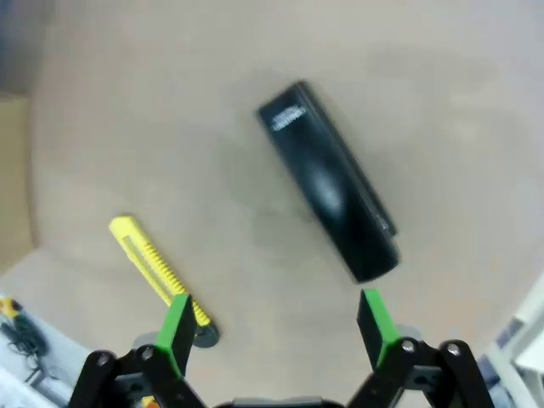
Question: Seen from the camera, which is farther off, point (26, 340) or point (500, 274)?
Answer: point (26, 340)

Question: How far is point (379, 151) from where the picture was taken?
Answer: 18.3 centimetres

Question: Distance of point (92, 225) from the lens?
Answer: 25.1 centimetres

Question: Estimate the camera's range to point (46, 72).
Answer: 20.1 centimetres

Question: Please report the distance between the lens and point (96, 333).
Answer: 32.3 centimetres

